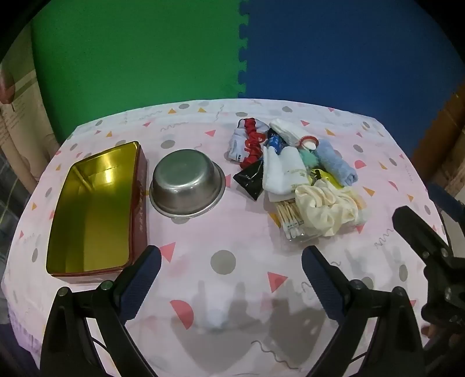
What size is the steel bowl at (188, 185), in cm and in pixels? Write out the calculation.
True span ≈ 11.3 cm
Edge pixels: (161, 213), (209, 158)
Span in pixels = √((209 - 161)² + (213 - 158)²) = 73 px
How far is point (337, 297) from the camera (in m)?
0.061
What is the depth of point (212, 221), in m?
0.254
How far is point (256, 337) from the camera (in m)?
0.160
